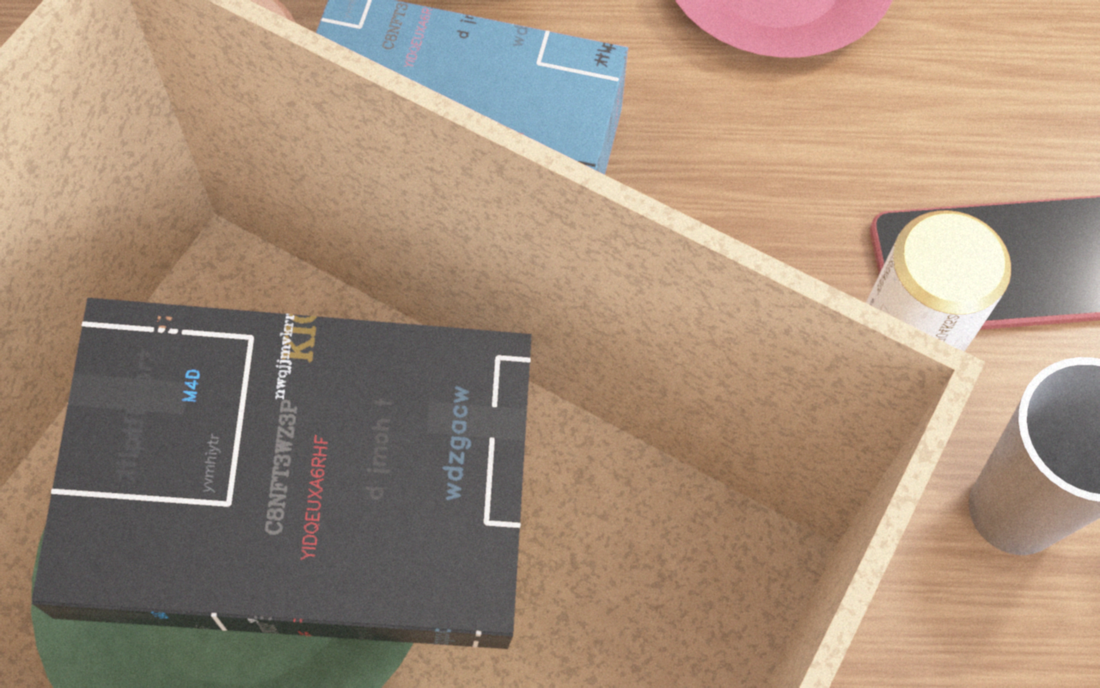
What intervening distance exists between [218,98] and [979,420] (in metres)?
0.422

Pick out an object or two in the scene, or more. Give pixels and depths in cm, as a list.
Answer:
- book [289,476]: 56.1 cm

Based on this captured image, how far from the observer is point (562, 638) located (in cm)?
68.9

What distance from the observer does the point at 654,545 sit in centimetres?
70.9

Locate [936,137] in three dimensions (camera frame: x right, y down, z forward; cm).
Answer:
(22.5, -12.1, 81.9)

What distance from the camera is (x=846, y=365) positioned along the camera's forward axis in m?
0.554

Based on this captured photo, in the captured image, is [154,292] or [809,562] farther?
[154,292]

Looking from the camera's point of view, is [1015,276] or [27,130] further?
[1015,276]

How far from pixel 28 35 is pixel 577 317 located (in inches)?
10.37

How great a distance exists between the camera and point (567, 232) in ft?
1.917

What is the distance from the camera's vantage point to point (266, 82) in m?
0.615

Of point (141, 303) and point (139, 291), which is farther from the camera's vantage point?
point (139, 291)

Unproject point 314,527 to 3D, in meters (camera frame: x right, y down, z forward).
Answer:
(-0.093, 0.072, 0.555)

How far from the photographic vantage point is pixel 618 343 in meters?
0.649

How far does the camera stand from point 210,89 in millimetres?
652

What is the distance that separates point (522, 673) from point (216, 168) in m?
0.301

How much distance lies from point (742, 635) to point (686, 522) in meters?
0.063

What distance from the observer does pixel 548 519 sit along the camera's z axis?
0.714 metres
